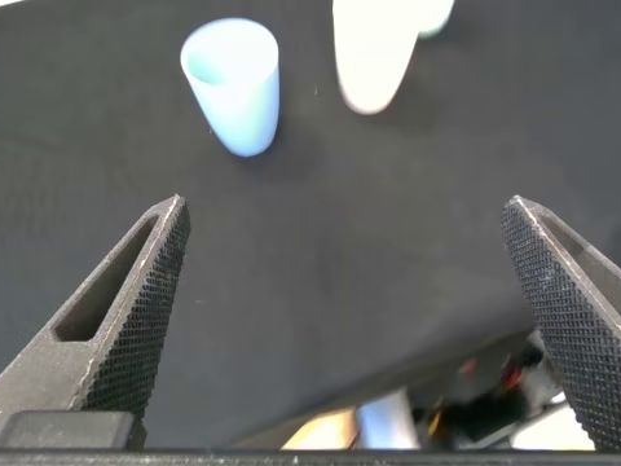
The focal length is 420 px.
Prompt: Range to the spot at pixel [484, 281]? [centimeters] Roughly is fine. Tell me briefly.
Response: Maybe 35 centimetres.

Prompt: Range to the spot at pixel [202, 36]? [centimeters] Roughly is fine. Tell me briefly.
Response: Maybe 35 centimetres.

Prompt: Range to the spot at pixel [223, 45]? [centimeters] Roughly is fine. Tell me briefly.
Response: Maybe 36 centimetres.

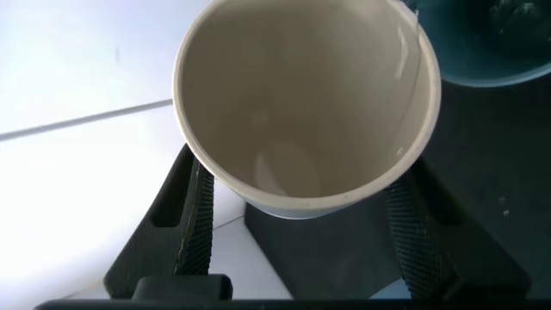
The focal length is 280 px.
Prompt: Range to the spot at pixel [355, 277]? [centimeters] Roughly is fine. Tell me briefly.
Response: Maybe 37 centimetres.

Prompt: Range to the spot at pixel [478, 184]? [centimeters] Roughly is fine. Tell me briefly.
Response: Maybe 20 centimetres.

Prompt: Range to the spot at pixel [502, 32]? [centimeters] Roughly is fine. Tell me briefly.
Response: Maybe 16 centimetres.

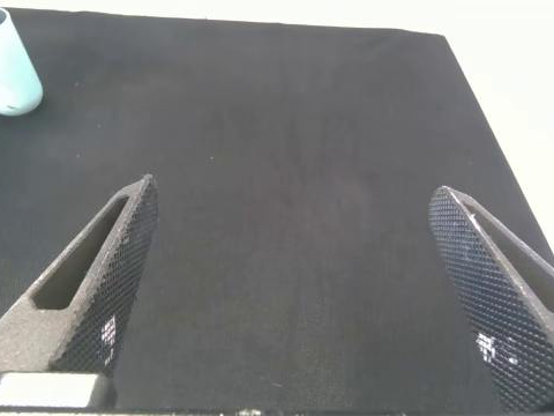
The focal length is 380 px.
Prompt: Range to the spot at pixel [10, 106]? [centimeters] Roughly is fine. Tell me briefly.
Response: Maybe 43 centimetres.

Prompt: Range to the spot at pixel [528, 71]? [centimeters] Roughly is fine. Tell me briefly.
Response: Maybe 60 centimetres.

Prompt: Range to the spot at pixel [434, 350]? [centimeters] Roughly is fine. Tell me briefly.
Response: Maybe 29 centimetres.

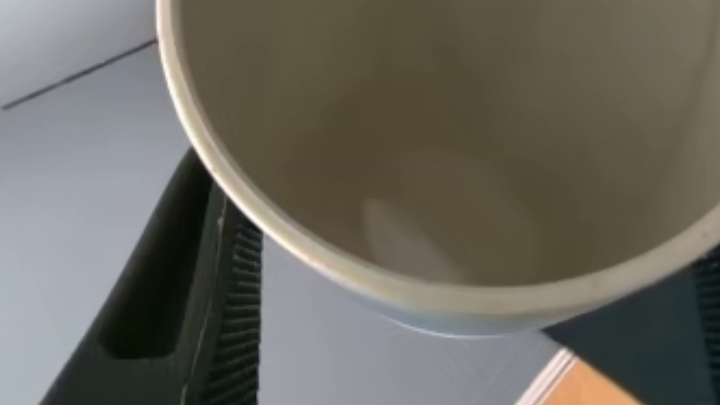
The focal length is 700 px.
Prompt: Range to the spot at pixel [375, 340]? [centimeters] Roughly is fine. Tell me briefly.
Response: Maybe 43 centimetres.

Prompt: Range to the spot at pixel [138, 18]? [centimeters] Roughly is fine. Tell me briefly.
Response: Maybe 56 centimetres.

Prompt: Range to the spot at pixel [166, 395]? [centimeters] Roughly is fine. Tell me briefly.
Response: Maybe 8 centimetres.

